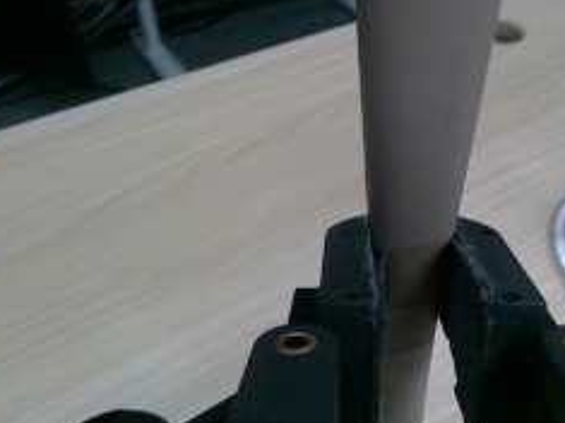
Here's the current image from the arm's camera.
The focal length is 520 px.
camera to the surface at (x=289, y=102) distance pls
Round it. -> ~42 cm
What's the depth to the pale spoon handle located at (x=419, y=121)? Round it. -> ~7 cm
Estimate how far from the lens the surface at (x=109, y=376) is. Round it. -> ~27 cm
Looking at this photo, what's the depth of the surface at (x=239, y=316)? Round it. -> ~29 cm
